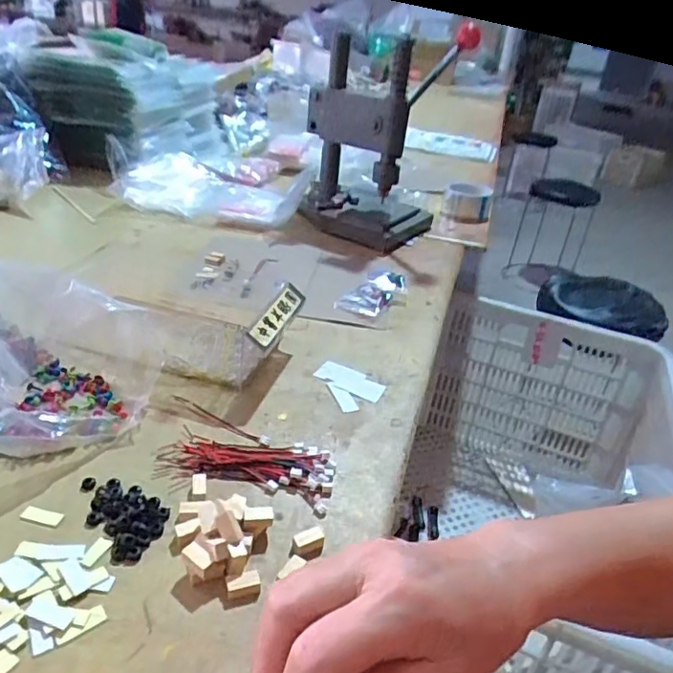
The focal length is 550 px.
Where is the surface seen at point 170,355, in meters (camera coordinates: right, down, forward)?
(-0.161, 0.018, 0.533)

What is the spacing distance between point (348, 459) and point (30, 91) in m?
1.025

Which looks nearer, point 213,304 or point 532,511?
point 213,304

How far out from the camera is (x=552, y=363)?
1005mm

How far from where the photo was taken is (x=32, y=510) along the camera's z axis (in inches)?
15.24

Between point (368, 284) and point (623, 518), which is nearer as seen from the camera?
point (623, 518)

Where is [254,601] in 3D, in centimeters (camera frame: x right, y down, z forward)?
(-5.2, 16.8, 34.7)

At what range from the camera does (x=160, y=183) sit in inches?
38.06

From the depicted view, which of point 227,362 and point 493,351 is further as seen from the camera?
point 493,351

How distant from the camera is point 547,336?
3.234ft

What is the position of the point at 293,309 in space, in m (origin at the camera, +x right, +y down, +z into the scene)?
(-0.046, -0.029, 0.575)

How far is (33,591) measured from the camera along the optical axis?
0.334m

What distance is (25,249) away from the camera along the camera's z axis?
85.1cm

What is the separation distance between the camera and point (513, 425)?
1.086m

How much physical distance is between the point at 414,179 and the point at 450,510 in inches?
25.65

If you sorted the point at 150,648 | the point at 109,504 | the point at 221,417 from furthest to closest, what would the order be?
1. the point at 221,417
2. the point at 109,504
3. the point at 150,648

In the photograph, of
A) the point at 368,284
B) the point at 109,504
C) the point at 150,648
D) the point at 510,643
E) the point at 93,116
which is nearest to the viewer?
the point at 510,643

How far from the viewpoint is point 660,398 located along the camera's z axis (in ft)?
3.060

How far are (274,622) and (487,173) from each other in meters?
1.425

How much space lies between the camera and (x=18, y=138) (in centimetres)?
88.9

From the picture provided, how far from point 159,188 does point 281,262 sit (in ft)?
1.011

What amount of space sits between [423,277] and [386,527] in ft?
1.558

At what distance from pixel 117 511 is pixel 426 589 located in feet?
0.831
